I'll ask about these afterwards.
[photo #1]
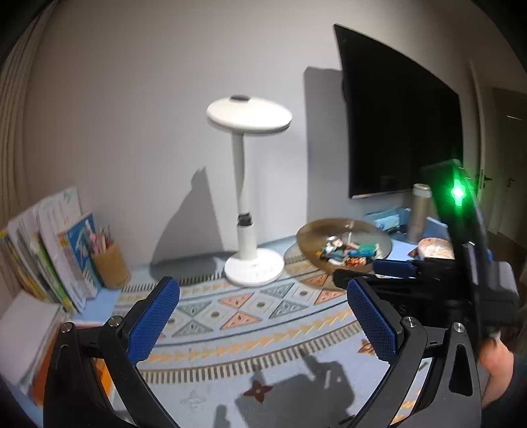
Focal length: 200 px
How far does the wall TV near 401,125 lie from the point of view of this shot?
about 49.4 cm
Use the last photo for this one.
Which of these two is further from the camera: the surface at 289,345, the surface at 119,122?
the surface at 119,122
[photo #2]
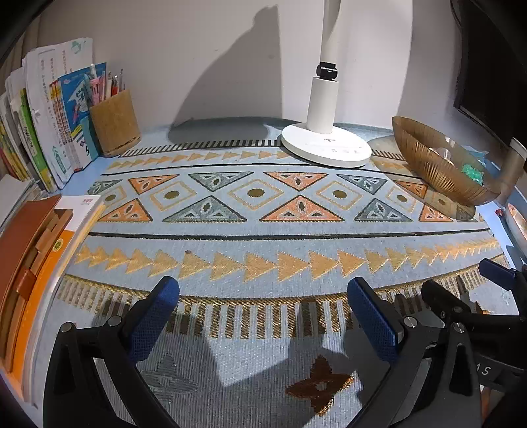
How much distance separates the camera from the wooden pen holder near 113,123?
about 27.6 cm
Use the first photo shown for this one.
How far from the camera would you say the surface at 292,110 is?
about 51.0 cm
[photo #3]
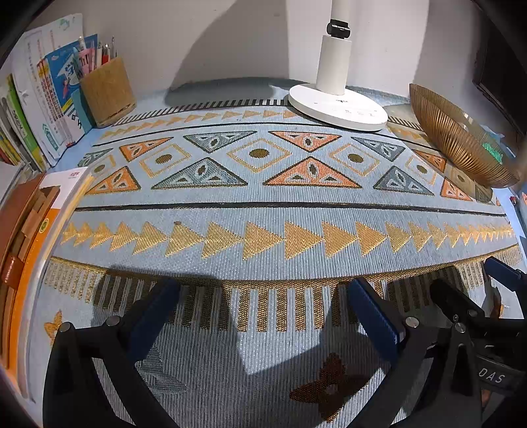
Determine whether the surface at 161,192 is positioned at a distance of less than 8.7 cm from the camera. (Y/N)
N
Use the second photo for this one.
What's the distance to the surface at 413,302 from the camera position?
about 12.7 cm
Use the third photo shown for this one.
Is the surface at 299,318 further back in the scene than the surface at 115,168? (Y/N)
N
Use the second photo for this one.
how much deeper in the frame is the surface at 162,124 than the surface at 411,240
about 20.1 cm
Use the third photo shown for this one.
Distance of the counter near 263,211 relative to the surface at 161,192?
about 8.9 cm
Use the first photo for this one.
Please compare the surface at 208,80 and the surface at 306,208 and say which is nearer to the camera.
the surface at 208,80
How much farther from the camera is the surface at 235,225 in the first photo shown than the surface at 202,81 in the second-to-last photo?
26.6 cm
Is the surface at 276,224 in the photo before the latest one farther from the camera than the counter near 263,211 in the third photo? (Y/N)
Y
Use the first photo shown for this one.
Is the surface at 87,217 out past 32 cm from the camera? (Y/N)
Y
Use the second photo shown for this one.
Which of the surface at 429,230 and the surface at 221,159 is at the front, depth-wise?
the surface at 429,230
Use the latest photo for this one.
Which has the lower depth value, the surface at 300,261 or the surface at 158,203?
the surface at 300,261
